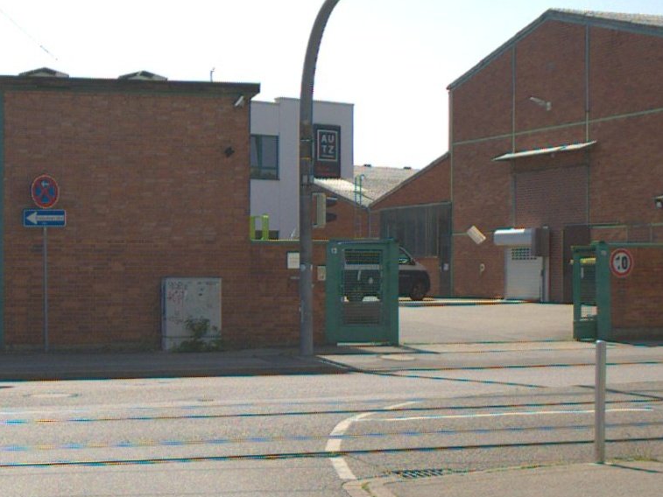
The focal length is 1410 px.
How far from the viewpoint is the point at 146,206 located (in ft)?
90.7

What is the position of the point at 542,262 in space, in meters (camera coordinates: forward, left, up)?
(45.95, -6.62, -0.44)

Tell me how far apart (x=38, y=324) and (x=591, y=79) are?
74.6 feet

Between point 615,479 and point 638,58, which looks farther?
point 638,58

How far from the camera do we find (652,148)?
1633 inches

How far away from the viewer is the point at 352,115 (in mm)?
78100

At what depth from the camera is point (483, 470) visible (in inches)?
401

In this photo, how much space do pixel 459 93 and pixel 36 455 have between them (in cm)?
4126

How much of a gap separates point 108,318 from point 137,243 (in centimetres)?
151

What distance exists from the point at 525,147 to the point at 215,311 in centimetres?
2183

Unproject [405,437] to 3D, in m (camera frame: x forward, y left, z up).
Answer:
(12.45, -0.64, -1.57)

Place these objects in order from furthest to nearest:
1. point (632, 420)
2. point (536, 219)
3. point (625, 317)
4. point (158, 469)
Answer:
point (536, 219)
point (625, 317)
point (632, 420)
point (158, 469)

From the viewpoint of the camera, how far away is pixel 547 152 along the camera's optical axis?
151ft

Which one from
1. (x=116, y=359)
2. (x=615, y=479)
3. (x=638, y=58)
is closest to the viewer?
(x=615, y=479)

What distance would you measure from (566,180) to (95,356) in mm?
23837

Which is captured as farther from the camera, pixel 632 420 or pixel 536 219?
pixel 536 219

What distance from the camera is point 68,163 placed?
89.0 feet

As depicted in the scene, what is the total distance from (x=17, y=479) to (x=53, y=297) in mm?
17647

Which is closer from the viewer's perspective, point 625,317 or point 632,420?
point 632,420

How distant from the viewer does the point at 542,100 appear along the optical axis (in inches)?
1826

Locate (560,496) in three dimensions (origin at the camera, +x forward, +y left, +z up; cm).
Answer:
(890, -140, -146)

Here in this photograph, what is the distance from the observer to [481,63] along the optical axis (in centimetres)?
4979

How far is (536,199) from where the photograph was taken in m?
46.8
